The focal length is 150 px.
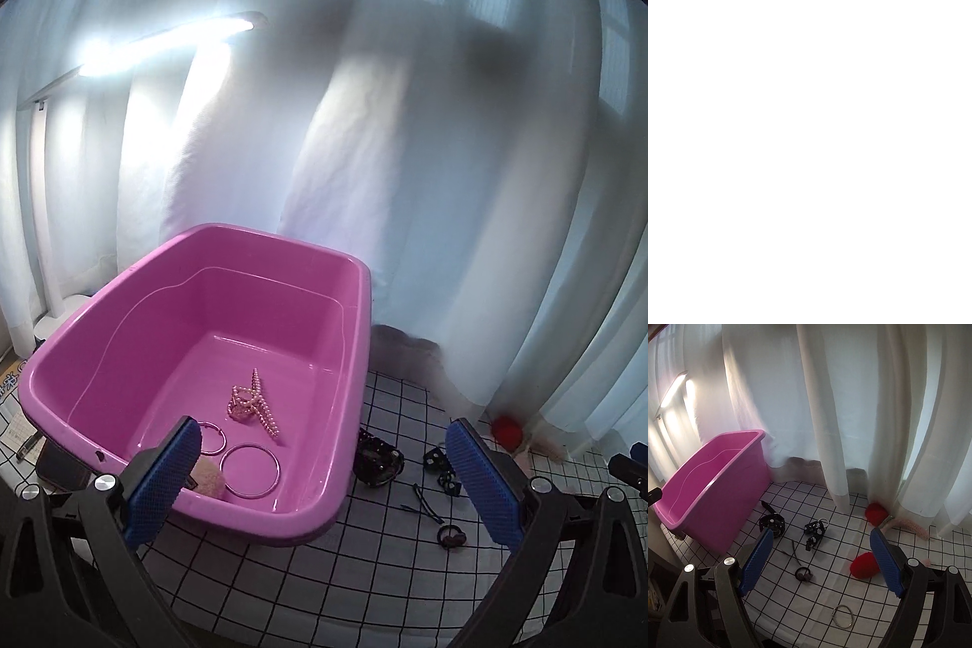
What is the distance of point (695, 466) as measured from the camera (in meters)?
0.417

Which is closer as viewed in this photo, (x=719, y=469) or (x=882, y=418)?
(x=882, y=418)

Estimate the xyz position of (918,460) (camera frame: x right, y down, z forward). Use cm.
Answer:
(19.9, -5.0, 23.1)

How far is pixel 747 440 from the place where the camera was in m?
0.453

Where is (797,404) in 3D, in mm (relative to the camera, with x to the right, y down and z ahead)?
(-36, -208, 356)

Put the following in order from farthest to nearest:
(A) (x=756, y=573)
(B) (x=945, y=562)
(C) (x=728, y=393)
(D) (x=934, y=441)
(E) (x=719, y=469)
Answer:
(E) (x=719, y=469) > (C) (x=728, y=393) > (B) (x=945, y=562) > (D) (x=934, y=441) > (A) (x=756, y=573)

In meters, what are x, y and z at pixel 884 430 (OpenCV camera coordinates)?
(0.139, -0.108, 0.255)

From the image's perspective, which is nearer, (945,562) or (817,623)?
(817,623)

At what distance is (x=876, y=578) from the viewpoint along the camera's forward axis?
26.7 centimetres

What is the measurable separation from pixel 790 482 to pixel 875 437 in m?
0.319

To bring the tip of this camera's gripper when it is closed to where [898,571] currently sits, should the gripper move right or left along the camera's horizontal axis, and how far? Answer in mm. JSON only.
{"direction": "right", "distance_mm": 31}

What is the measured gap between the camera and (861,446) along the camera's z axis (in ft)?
1.138

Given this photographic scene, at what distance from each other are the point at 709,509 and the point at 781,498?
234 mm

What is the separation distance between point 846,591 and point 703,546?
42.7cm

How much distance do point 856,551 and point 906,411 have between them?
0.306m

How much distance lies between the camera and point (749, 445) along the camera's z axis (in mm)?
353

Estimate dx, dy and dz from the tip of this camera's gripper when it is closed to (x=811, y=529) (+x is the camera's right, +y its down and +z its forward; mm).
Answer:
(-10, 62, 236)

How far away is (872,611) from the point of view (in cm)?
21.5

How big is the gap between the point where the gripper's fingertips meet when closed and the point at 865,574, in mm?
214

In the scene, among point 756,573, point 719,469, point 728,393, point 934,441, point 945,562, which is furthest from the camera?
point 719,469

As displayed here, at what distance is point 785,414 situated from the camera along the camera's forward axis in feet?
1.238

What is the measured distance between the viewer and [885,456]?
0.282 meters

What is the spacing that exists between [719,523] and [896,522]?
1.412 feet

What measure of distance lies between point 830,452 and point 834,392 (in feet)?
0.444

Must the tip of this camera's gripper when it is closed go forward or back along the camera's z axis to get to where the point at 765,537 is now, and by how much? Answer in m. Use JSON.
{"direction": "back", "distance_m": 0.027}

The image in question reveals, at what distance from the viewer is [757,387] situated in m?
0.308
